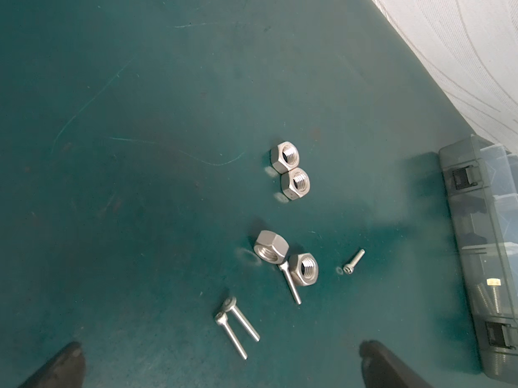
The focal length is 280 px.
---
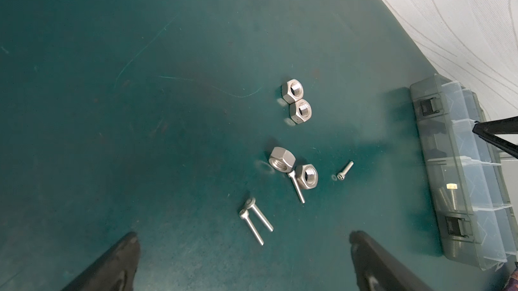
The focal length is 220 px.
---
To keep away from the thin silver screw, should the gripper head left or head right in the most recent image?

left

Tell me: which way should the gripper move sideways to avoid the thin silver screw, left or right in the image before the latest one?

left

